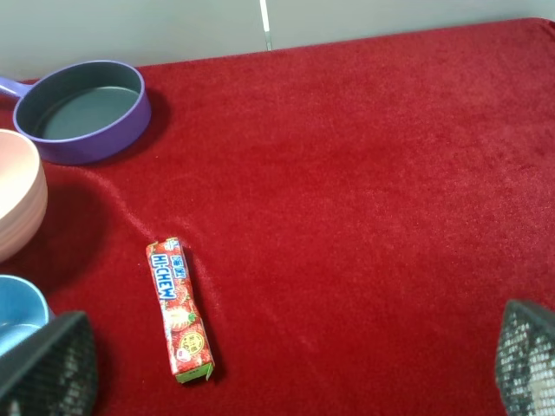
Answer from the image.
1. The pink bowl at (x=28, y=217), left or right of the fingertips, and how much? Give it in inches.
8 inches left, roughly.
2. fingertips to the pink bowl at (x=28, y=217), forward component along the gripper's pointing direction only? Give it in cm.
Something like 33 centimeters.
